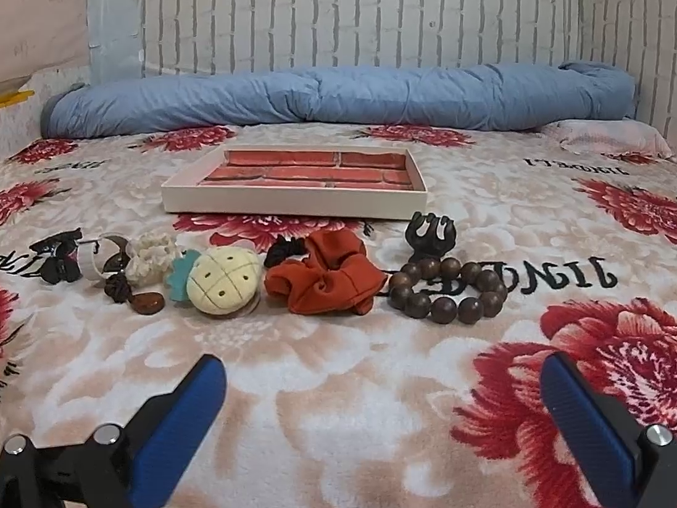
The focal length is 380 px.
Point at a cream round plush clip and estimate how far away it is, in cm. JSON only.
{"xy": [220, 279], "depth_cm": 25.2}
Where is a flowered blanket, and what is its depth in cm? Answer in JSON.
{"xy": [381, 479], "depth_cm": 15.0}
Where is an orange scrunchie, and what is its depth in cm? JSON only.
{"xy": [337, 276], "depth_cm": 25.3}
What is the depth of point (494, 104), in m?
0.998
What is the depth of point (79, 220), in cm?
40.1
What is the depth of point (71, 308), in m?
0.245
